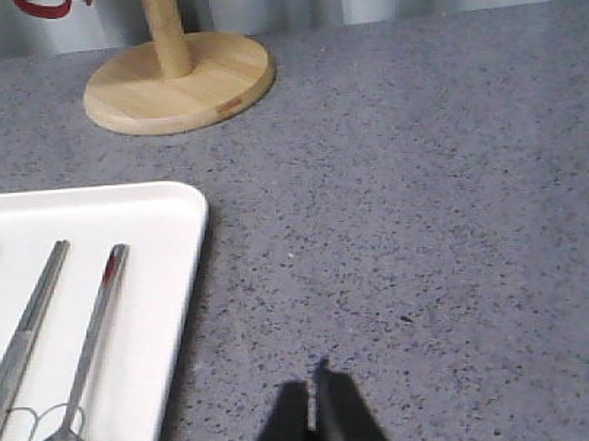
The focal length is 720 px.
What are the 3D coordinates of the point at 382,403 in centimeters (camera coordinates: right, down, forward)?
(3.9, 8.1, 31.5)

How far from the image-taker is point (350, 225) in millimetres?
415

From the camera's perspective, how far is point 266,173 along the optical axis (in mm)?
466

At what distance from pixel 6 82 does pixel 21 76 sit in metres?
0.013

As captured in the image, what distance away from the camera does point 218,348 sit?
0.354 metres

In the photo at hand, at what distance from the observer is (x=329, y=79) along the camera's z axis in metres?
0.553

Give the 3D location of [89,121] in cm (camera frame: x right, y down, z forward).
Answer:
(-15.4, -7.4, 54.8)

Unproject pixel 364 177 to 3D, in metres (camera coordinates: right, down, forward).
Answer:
(0.044, -0.027, 0.450)

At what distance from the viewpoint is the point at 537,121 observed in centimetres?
47.3

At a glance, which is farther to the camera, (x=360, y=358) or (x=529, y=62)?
(x=529, y=62)

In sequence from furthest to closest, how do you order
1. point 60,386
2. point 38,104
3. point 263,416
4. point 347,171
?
point 38,104 > point 347,171 > point 60,386 > point 263,416

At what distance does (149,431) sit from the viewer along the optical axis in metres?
0.304

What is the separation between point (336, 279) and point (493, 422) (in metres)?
0.114

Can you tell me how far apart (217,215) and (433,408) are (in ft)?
0.613

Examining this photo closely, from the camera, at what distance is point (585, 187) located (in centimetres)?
41.4

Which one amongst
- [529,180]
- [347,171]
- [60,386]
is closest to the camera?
[60,386]

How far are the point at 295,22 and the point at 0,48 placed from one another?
0.894 ft

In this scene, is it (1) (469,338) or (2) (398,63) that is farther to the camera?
(2) (398,63)

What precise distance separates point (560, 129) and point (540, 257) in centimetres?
12.5

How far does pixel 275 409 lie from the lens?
10.1cm

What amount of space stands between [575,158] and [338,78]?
0.193 metres

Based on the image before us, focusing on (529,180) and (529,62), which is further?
(529,62)

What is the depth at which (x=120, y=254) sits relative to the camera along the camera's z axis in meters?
0.412
